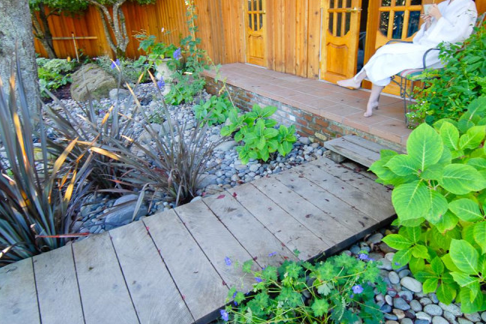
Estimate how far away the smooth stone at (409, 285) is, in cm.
137.9
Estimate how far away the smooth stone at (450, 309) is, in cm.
126.8
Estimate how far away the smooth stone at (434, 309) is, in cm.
126.9
